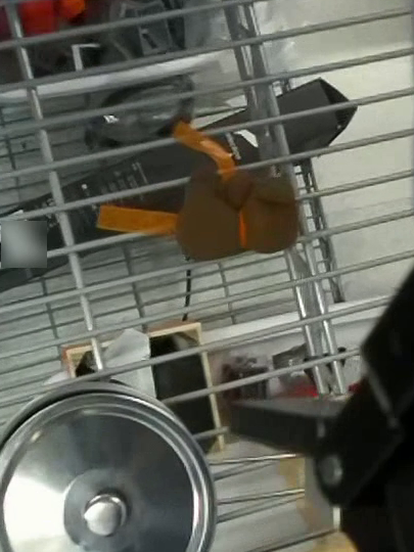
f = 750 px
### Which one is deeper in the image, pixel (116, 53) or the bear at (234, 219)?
The farther one is pixel (116, 53).

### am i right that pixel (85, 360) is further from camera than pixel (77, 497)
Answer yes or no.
Yes.

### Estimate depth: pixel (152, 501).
Roughly 31.1 centimeters.

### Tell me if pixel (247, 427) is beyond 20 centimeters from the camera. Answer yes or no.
No.

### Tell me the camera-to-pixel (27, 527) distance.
I'd say 30.4 centimeters.

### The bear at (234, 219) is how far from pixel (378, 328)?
The distance is about 29.3 centimeters.

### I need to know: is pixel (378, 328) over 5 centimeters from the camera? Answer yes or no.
Yes.

